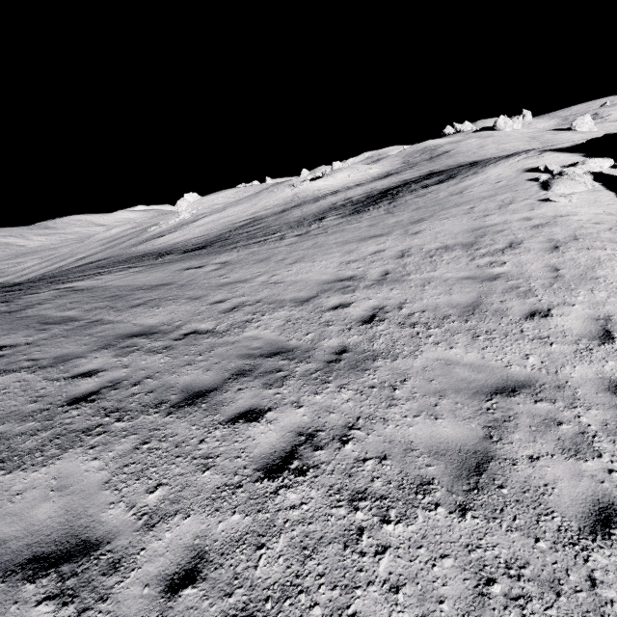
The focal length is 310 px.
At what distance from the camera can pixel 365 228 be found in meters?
14.9

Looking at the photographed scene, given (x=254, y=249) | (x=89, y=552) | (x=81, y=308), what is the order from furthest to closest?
(x=254, y=249) > (x=81, y=308) > (x=89, y=552)

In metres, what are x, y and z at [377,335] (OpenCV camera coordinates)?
(1.45, 0.56, 6.51)

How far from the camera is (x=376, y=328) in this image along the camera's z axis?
22.1 ft

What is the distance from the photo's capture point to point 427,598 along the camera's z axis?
8.13 ft

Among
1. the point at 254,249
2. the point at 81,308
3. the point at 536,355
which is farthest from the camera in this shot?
the point at 254,249

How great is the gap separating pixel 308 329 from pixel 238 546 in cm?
465

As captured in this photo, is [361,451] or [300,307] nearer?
[361,451]

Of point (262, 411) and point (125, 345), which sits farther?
point (125, 345)

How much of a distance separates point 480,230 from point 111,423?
38.7 ft

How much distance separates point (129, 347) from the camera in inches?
294

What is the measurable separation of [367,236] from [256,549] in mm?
11938

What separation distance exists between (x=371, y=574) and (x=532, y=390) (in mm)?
3481

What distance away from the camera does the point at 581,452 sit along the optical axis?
11.5ft

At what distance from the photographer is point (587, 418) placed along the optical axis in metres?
3.95

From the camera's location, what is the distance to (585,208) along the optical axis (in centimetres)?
1086

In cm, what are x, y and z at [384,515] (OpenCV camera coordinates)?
(76, 209, 311)

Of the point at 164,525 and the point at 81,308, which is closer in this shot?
the point at 164,525

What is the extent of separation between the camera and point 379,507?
10.5ft

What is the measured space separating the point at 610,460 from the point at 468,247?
758 centimetres

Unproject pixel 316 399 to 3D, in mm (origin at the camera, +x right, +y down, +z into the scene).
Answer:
(128, 1420, 4809)

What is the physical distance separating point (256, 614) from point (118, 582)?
1.33 m

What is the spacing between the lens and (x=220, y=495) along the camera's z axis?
3.47 meters
